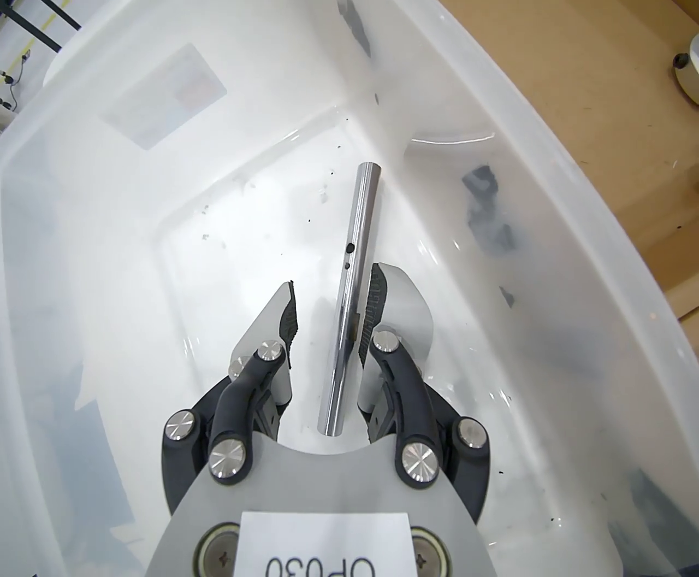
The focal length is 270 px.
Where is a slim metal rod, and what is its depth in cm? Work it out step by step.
Location: (331, 417)
Edges: (329, 435), (371, 163)
Apparent span = √((371 - 329)² + (435 - 163)²) = 275 px
Physical span ≈ 14.9 cm
Distance = focal length · physical span / apparent span = 270 · 14.9 / 275 = 14.6 cm
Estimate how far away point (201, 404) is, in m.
0.078
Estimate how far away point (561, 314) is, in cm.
6.7
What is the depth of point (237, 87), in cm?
14.5
